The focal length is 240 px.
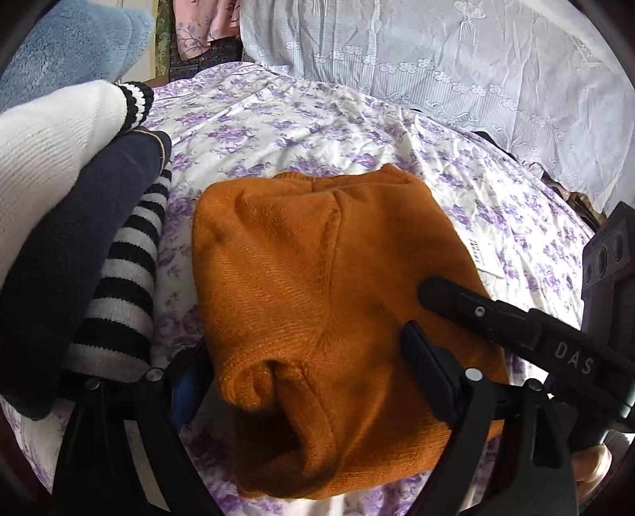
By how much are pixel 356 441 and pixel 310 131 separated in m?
0.38

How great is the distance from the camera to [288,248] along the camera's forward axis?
11.6 cm

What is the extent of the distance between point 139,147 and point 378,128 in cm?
40.7

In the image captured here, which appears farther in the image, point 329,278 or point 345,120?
point 345,120

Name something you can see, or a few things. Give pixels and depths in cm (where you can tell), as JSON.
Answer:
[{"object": "folded orange sweater", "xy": [317, 278], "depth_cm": 11.2}, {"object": "pale embroidered lace cover", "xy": [456, 52]}]

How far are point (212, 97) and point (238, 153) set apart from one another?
325mm

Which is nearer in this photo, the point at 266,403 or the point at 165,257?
the point at 266,403

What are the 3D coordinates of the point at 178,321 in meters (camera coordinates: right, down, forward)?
(-0.081, 0.036, 0.126)

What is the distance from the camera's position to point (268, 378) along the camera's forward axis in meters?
0.08

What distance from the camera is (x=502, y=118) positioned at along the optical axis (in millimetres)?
487

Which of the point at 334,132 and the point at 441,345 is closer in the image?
the point at 441,345

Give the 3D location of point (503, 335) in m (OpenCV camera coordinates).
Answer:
(0.090, 0.035, 0.086)

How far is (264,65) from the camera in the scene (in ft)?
2.16

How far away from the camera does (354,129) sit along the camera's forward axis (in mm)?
372

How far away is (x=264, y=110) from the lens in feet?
1.27

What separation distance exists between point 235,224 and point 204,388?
77mm

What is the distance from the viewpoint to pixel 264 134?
0.30m

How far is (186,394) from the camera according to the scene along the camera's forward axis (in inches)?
2.60
